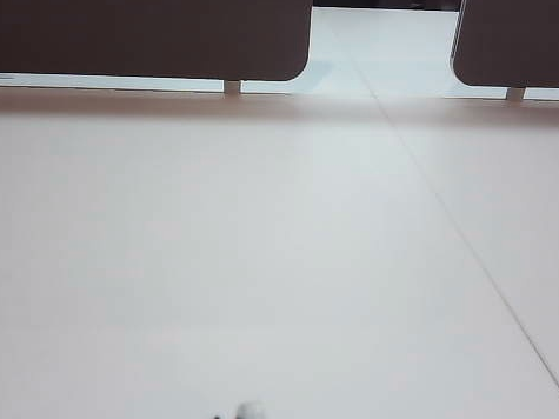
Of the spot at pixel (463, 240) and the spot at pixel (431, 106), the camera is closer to the spot at pixel (463, 240).
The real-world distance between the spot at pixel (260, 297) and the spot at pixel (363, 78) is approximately 58.0 centimetres.
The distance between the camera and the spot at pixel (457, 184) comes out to 54.0 centimetres.
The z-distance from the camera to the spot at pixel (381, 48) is 104.0 centimetres.
